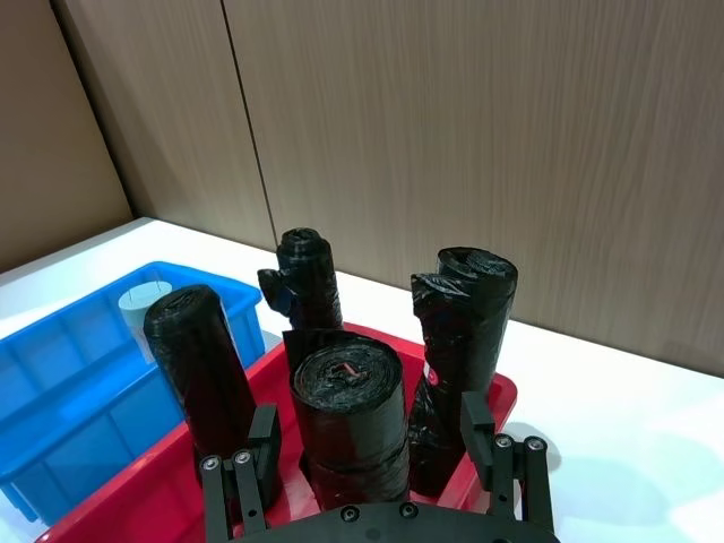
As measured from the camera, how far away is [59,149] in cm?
75.1

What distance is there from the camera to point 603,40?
1.012 feet

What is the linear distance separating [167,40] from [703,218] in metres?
0.636

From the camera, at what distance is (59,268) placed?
70.6 cm

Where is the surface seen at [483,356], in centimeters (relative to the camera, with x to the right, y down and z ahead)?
(6.9, 4.7, 24.9)

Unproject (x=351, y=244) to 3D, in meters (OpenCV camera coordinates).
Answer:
(-0.011, -0.034, 0.565)

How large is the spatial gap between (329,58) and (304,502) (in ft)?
1.334

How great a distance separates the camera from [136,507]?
264 mm

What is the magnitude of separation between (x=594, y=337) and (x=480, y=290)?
0.254m

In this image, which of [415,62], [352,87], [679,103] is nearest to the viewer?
[679,103]

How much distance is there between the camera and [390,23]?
398 millimetres

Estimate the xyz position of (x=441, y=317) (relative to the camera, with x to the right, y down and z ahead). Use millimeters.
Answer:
(45, 25, 245)

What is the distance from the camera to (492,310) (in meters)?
0.234

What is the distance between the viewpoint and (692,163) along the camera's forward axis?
0.310 m

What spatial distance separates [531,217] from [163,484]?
35.6cm

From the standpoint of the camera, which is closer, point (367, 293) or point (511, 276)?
point (511, 276)

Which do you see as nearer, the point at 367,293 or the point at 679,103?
the point at 679,103

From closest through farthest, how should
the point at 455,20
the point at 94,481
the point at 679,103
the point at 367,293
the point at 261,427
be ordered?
the point at 261,427
the point at 679,103
the point at 94,481
the point at 455,20
the point at 367,293

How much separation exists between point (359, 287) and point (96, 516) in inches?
14.17

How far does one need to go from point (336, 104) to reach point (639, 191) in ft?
0.985

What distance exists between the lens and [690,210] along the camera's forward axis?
32.5 cm

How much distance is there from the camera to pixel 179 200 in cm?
77.1

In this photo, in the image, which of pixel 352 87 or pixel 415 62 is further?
pixel 352 87
